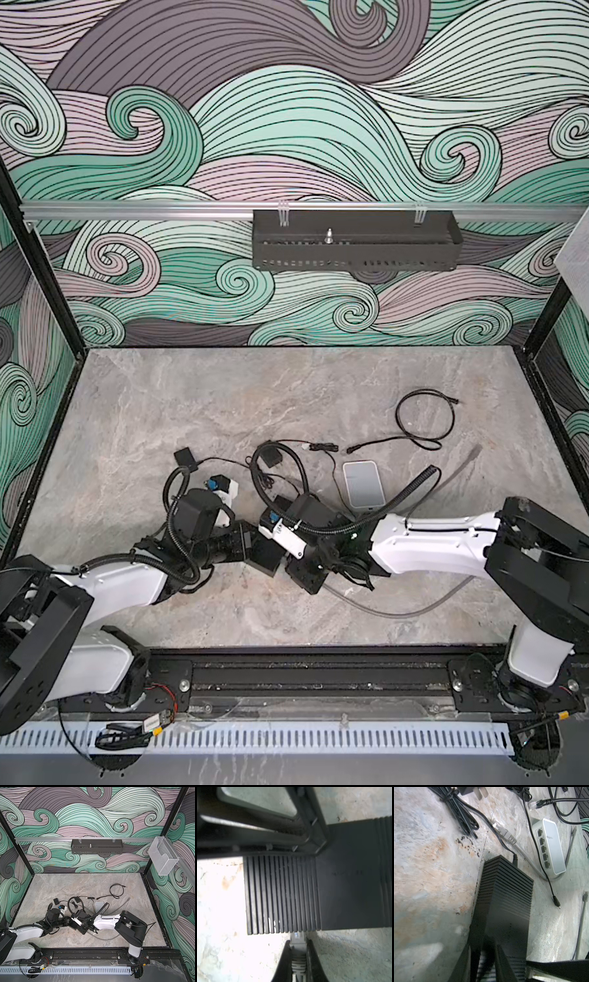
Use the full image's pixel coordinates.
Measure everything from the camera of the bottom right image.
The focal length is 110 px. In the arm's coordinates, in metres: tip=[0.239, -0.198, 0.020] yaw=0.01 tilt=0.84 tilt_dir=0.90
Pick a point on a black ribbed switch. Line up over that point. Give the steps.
Black ribbed switch: pixel (505, 896)
Going straight down, the gripper lands at: (480, 950)
Offset right in the picture ≈ 0.025 m
Offset up in the picture ≈ 0.044 m
Picture right, in the arm's axes = (cos(yaw), sin(yaw)) = (cos(0.01), sin(0.01)) = (1.000, 0.010)
Picture up, in the arm's axes = (-sin(yaw), cos(yaw)) = (-0.010, 1.000)
Move = offset right * picture right + offset up * picture up = 0.025 * (1.000, 0.010) + 0.044 * (-0.010, 1.000) = (0.025, 0.044) m
New position = tip + move = (0.239, -0.198) + (0.025, 0.044) = (0.264, -0.154) m
Distance to move = sqrt(0.025^2 + 0.044^2) = 0.051 m
Lined up before moving (within 0.02 m)? 0.051 >= 0.02, so no
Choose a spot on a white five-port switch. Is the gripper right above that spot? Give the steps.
White five-port switch: pixel (550, 847)
Going straight down, the gripper lands at: (480, 950)
Offset right in the picture ≈ 0.162 m
Offset up in the picture ≈ 0.136 m
Picture right, in the arm's axes = (cos(yaw), sin(yaw)) = (cos(0.01), sin(0.01)) = (1.000, 0.010)
Picture up, in the arm's axes = (-sin(yaw), cos(yaw)) = (-0.010, 1.000)
Move = offset right * picture right + offset up * picture up = 0.162 * (1.000, 0.010) + 0.136 * (-0.010, 1.000) = (0.161, 0.138) m
New position = tip + move = (0.239, -0.198) + (0.161, 0.138) = (0.400, -0.060) m
Distance to move = sqrt(0.161^2 + 0.138^2) = 0.212 m
Lined up (within 0.02 m)? 0.212 >= 0.02, so no
